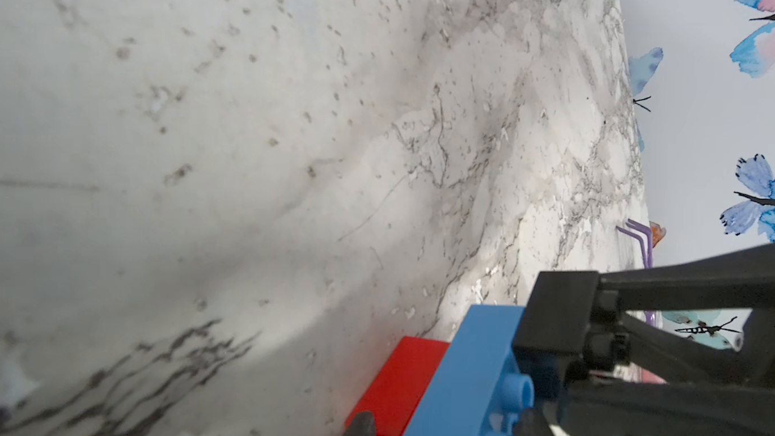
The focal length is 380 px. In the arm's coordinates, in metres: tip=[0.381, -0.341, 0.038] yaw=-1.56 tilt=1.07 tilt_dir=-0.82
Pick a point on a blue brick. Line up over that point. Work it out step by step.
Blue brick: pixel (477, 352)
Going straight down, the gripper lands at: (410, 418)
Offset right in the picture: about 0.009 m
Offset up in the picture: about 0.015 m
Picture right, in the arm's axes = (cos(yaw), sin(yaw)) = (cos(-1.56), sin(-1.56)) = (0.011, -1.000)
Picture up, in the arm's axes = (-sin(yaw), cos(yaw)) = (1.000, 0.011)
Move = offset right * picture right + offset up * picture up = 0.009 * (0.011, -1.000) + 0.015 * (1.000, 0.011) = (0.015, -0.009) m
New position = tip + move = (0.381, -0.341) + (0.015, -0.009) = (0.396, -0.350) m
Length of the move = sqrt(0.015^2 + (-0.009)^2) = 0.017 m
Lined up to begin with (within 0.02 m)? 0.017 < 0.02, so yes
